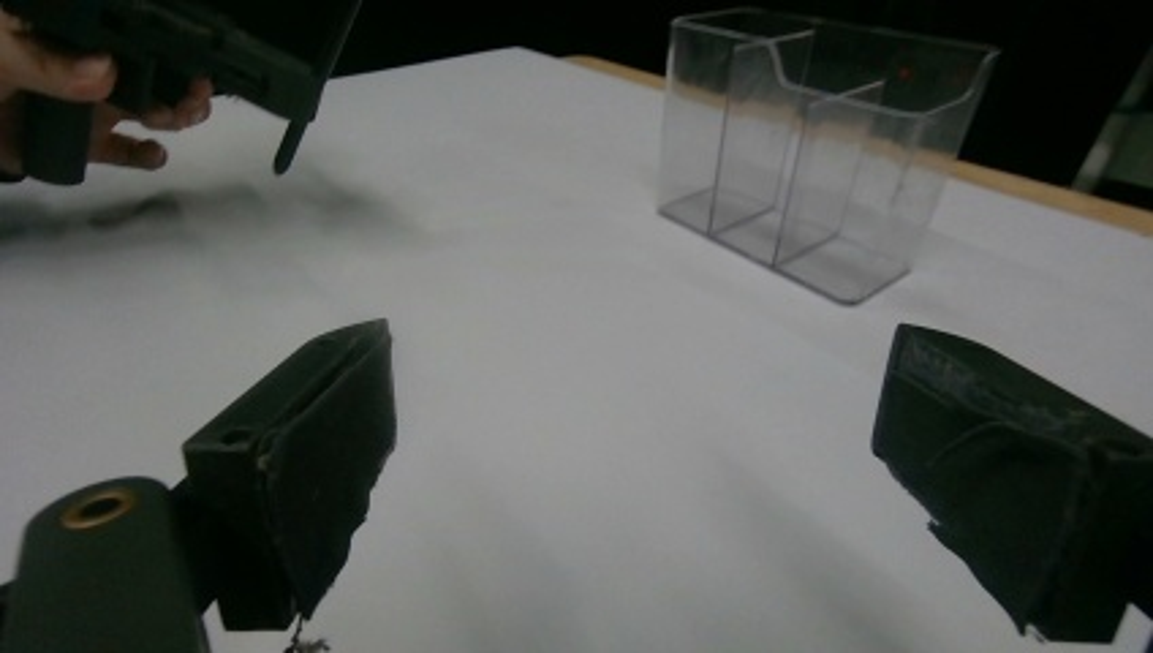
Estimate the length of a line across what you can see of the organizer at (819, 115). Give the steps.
Real size ≈ 13.3 cm
Edge pixels: (662, 133), (943, 179)
Apparent size = sqrt((943 - 662)^2 + (179 - 133)^2) = 285 px
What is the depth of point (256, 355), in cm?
23.9
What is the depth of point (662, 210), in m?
0.337
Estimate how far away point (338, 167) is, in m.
0.397
